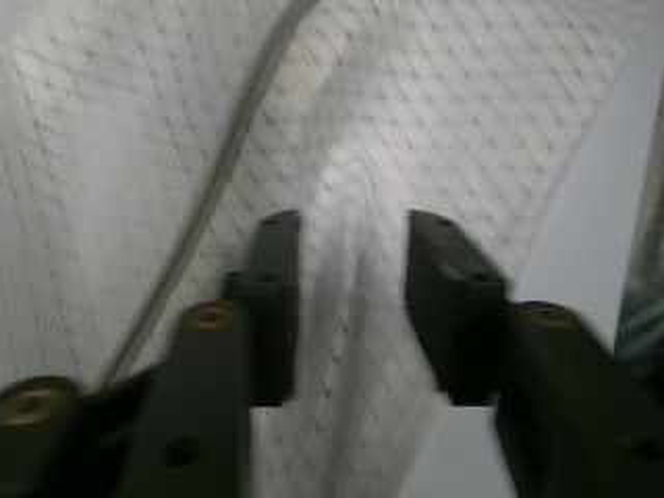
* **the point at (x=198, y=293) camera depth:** 0.103 meters.
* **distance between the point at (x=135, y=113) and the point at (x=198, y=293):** 0.052 meters.
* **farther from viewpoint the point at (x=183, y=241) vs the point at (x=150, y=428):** The point at (x=183, y=241).
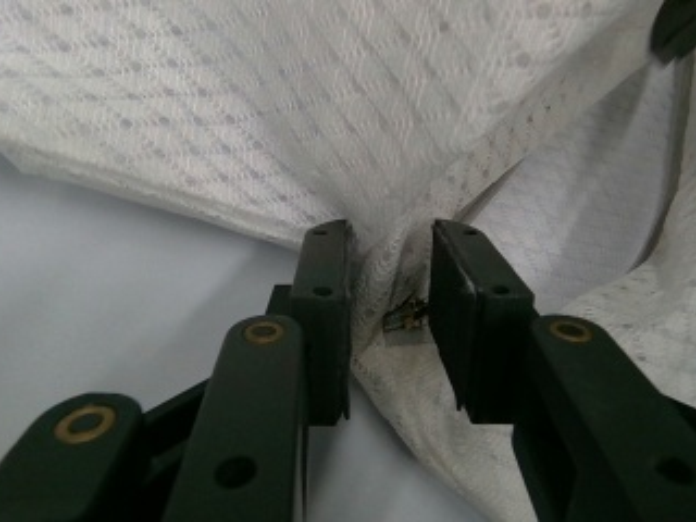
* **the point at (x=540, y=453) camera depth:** 0.067 meters.
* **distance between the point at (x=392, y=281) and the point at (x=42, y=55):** 0.092 meters.
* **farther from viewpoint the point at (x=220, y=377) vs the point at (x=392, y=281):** The point at (x=392, y=281).
